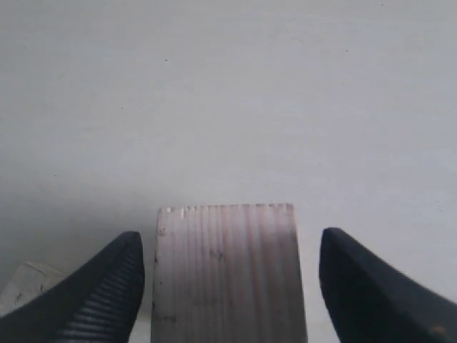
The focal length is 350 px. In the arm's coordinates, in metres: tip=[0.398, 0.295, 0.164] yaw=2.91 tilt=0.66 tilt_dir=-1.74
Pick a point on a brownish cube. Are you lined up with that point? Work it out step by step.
Brownish cube: pixel (225, 275)
Spot straight below the gripper: (231, 256)
Error right in the picture ≈ -0.002 m
Error up in the picture ≈ -0.006 m
Picture right, in the arm's axes = (cos(yaw), sin(yaw)) = (cos(2.91), sin(2.91)) = (-0.973, 0.230)
Picture up, in the arm's axes = (-sin(yaw), cos(yaw)) = (-0.230, -0.973)
Move = error right · picture right + error up · picture up = -0.002 · (-0.973, 0.230) + (-0.006) · (-0.230, -0.973) = (0.003, 0.005) m
New position = tip + move = (0.398, 0.295) + (0.003, 0.005) = (0.401, 0.300) m
Distance to move = √(0.003² + 0.005²) = 0.006 m
Lined up (within 0.02 m)? 0.006 < 0.02, so yes
